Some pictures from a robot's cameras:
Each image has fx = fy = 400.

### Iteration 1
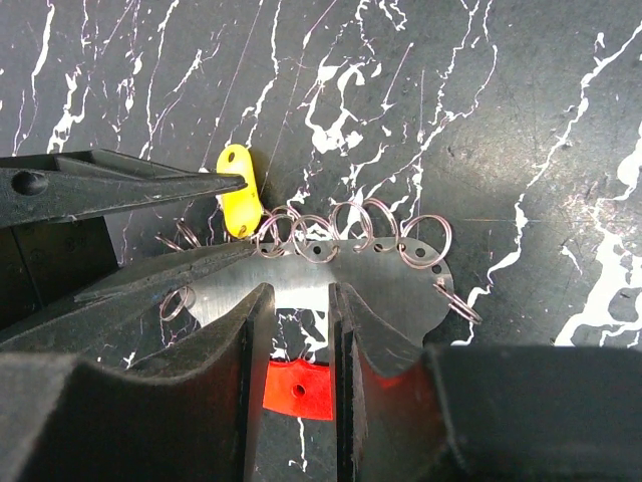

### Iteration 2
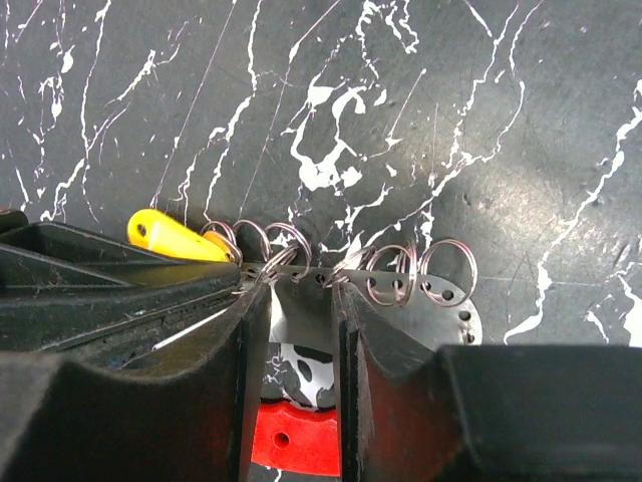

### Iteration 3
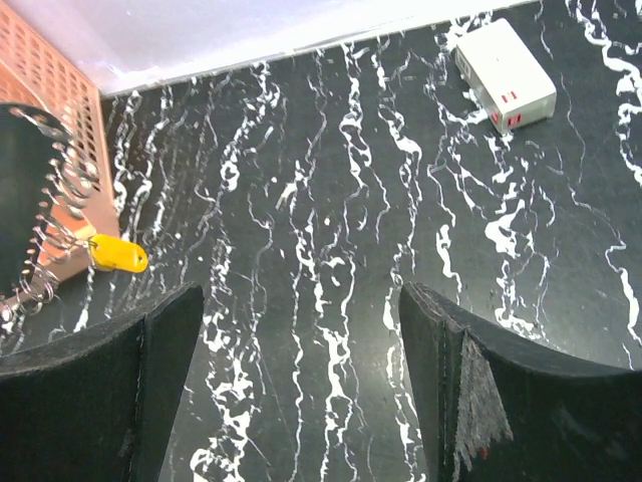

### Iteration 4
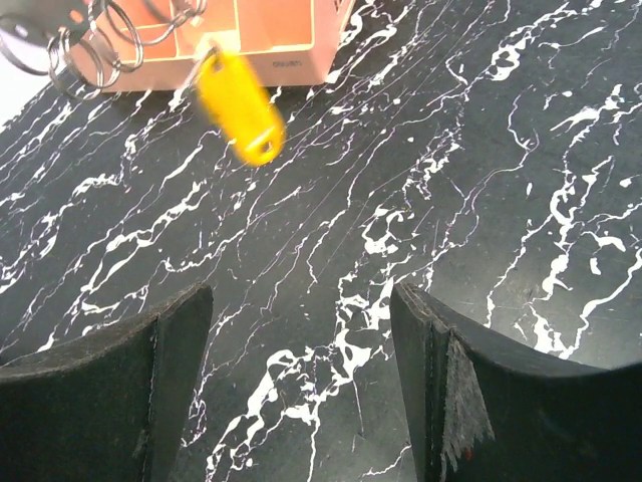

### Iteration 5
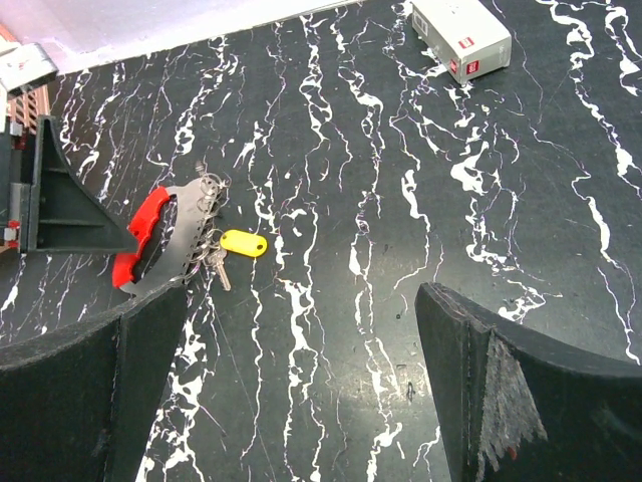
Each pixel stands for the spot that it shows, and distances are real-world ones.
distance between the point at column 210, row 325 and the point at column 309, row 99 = 267 millimeters
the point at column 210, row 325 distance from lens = 350 millimeters
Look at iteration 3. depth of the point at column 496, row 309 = 347 millimeters
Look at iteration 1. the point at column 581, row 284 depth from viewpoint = 146 millimeters
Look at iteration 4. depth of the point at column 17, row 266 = 408 millimeters
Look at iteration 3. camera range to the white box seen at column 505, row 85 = 385 millimeters
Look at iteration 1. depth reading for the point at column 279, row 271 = 201 millimeters
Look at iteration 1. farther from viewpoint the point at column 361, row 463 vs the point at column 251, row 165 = the point at column 251, row 165
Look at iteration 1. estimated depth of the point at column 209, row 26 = 207 millimeters
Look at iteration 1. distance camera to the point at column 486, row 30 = 152 millimeters
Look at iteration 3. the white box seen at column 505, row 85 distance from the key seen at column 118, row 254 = 465 millimeters
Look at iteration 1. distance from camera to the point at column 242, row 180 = 177 millimeters
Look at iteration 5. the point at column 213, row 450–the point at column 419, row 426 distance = 158 millimeters
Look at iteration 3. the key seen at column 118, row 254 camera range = 472 millimeters
